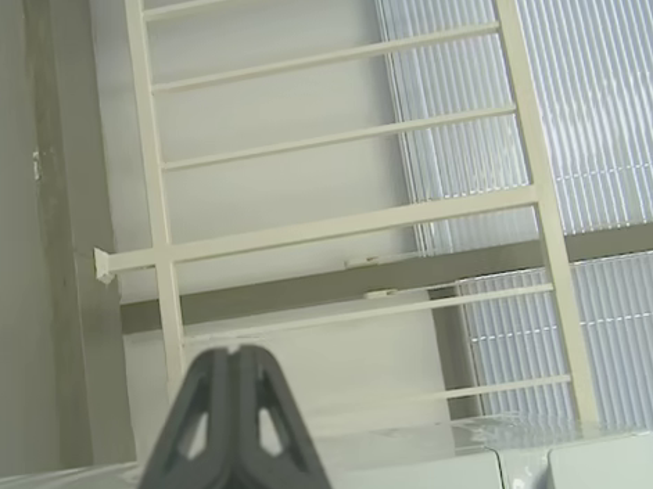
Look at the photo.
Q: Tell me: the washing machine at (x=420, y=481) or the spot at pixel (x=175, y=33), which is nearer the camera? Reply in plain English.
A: Between the washing machine at (x=420, y=481) and the spot at pixel (x=175, y=33), the one more in the foreground is the washing machine at (x=420, y=481).
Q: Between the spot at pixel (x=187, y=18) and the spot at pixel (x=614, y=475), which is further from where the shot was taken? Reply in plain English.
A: Between the spot at pixel (x=614, y=475) and the spot at pixel (x=187, y=18), the one lying at greater depth is the spot at pixel (x=187, y=18).
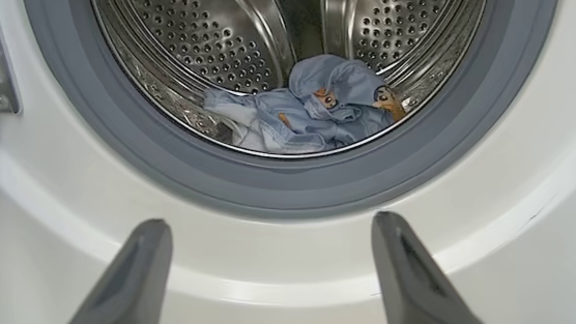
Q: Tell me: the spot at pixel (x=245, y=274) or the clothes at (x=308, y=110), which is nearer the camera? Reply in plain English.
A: Between the spot at pixel (x=245, y=274) and the clothes at (x=308, y=110), the one more in the foreground is the spot at pixel (x=245, y=274).
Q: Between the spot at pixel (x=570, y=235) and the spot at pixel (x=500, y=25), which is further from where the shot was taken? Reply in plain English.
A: Between the spot at pixel (x=500, y=25) and the spot at pixel (x=570, y=235), the one lying at greater depth is the spot at pixel (x=570, y=235).
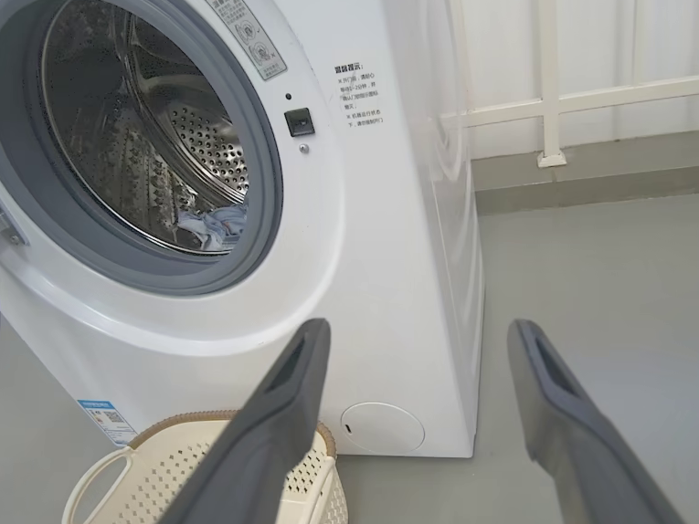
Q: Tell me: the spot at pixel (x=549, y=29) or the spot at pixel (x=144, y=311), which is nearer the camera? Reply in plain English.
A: Between the spot at pixel (x=549, y=29) and the spot at pixel (x=144, y=311), the one more in the foreground is the spot at pixel (x=144, y=311).
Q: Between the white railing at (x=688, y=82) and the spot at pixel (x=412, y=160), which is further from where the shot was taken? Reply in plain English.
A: Between the spot at pixel (x=412, y=160) and the white railing at (x=688, y=82), the one lying at greater depth is the white railing at (x=688, y=82).
